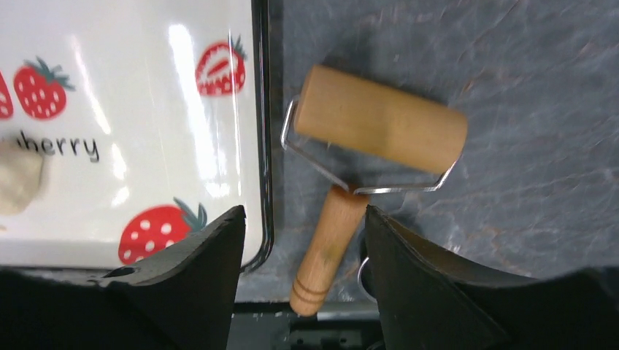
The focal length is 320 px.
The wooden roller @ (379, 120): nearer than 4.4 centimeters to the end effector's fingertips?
Answer: no
